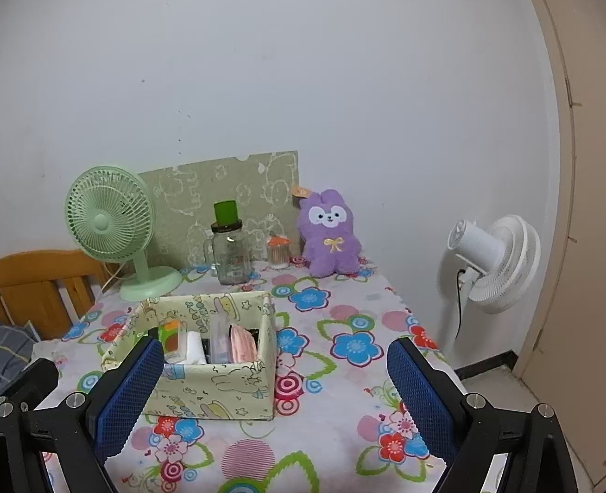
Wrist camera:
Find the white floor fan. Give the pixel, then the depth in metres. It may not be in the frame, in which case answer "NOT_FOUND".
(495, 263), 0.65 m
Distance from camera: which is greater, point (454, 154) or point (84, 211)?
point (454, 154)
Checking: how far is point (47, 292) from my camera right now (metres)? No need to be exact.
0.69
